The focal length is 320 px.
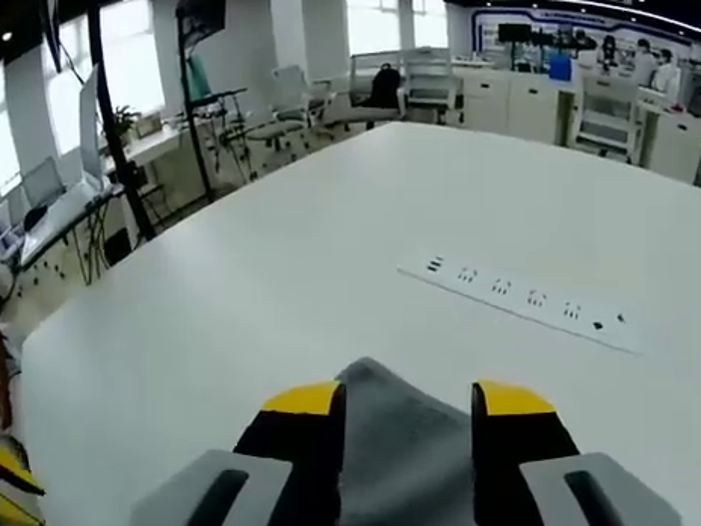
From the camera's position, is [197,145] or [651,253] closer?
[651,253]

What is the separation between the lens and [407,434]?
0.699 feet

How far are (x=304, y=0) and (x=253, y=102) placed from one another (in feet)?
5.562

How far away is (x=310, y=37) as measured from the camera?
3.424 meters

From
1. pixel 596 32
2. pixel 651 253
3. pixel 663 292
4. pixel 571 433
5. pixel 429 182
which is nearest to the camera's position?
pixel 571 433

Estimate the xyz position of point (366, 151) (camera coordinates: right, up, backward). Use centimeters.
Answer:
(3.4, 26.6, -73.6)

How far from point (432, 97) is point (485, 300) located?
8.351 feet

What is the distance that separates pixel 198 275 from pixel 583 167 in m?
0.767

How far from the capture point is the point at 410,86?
239.4 cm

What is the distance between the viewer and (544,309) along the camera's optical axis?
0.281m

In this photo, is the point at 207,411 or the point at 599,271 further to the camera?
the point at 599,271

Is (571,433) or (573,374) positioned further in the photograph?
(573,374)

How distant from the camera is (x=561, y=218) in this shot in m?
0.401

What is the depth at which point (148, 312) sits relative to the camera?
1.237 ft

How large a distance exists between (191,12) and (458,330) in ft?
6.627

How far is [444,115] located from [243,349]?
2.745 meters

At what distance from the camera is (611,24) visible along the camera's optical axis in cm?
322.7

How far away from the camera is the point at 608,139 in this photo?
156.7 centimetres

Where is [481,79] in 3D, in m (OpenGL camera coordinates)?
(0.993, 1.457, -2.074)

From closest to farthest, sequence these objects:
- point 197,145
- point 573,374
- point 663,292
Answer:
1. point 573,374
2. point 663,292
3. point 197,145

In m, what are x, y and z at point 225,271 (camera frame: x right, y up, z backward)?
(-0.175, -0.013, -0.424)

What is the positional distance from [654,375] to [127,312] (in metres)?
0.635

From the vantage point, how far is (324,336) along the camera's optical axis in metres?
0.310
